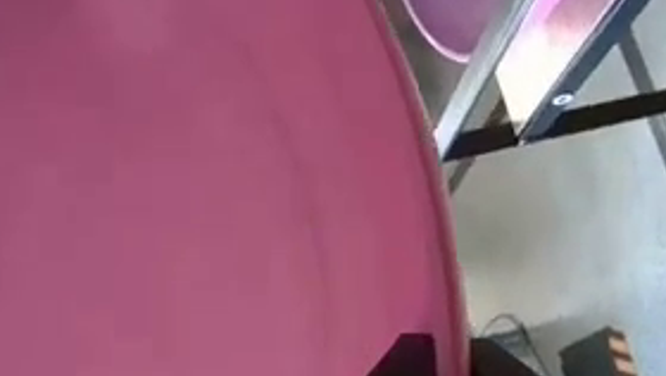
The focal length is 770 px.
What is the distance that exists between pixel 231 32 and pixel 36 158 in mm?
65

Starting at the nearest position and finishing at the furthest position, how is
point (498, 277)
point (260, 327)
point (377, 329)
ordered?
1. point (377, 329)
2. point (260, 327)
3. point (498, 277)

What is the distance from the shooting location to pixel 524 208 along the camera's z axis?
9.300 ft

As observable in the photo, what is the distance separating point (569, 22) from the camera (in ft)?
0.814

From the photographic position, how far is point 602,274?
2.332 metres

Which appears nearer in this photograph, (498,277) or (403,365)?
(403,365)

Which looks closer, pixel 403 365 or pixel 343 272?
pixel 403 365

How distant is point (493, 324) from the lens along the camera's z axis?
3.364 m

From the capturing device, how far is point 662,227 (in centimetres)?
197.0

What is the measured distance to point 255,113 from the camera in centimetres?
13.7

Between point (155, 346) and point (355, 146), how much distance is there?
72 mm

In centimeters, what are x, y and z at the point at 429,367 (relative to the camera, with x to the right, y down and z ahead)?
(1.2, 2.2, 9.1)

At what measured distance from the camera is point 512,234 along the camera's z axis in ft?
9.835

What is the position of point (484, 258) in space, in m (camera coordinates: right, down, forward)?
(0.668, 0.311, 3.342)

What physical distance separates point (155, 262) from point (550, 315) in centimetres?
276.8

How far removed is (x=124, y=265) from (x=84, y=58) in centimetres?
4.3

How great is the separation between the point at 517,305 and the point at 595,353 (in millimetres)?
622

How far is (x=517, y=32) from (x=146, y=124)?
0.391 ft

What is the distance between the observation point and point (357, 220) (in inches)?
4.75

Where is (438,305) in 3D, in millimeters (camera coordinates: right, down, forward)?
(13, 14, 91)

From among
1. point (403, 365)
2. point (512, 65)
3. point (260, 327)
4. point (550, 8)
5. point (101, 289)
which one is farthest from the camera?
point (512, 65)

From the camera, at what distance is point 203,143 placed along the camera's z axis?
148mm

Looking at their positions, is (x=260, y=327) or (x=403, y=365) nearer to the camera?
(x=403, y=365)
